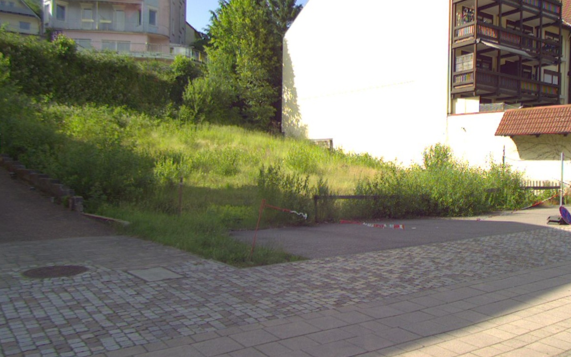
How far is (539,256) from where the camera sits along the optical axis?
345 inches

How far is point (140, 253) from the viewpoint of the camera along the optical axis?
8496 millimetres

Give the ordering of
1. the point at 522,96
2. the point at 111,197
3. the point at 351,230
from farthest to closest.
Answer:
1. the point at 522,96
2. the point at 111,197
3. the point at 351,230

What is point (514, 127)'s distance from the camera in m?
25.8

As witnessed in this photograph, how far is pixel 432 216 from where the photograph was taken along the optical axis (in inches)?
653

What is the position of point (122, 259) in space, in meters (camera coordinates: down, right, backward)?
(1.20, -2.50, -8.07)

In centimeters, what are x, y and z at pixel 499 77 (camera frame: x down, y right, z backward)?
(-598, 1318, -2967)

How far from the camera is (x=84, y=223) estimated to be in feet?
38.0

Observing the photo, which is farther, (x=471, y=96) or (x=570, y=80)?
(x=570, y=80)

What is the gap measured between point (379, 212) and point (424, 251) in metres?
7.20

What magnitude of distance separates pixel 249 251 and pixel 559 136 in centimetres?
2254

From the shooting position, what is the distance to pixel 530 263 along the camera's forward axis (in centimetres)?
799

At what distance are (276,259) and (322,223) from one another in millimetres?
6398

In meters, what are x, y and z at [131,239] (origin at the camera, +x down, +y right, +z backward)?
(1.12, -2.88, -9.86)

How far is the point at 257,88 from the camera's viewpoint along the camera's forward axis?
43.6 meters

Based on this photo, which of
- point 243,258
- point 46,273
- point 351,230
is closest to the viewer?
point 46,273

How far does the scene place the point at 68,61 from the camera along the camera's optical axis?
36910mm

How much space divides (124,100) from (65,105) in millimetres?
5843

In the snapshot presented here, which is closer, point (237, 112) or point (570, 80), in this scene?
point (570, 80)

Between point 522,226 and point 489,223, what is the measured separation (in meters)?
0.98

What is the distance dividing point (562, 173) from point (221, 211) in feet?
62.5

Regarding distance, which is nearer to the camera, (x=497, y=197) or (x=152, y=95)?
(x=497, y=197)

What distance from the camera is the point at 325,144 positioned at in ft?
128
